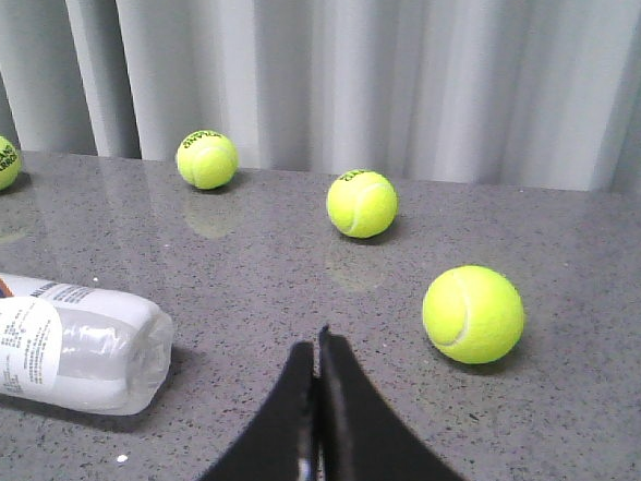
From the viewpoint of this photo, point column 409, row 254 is 50 centimetres away.
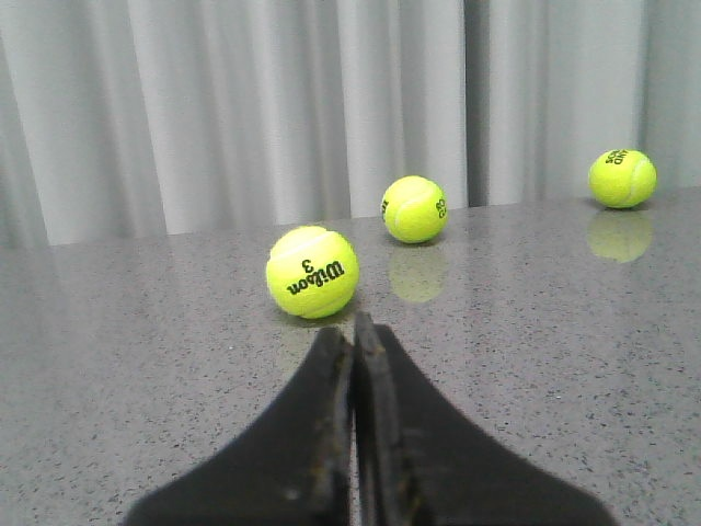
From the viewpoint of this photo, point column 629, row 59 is 62 centimetres away.
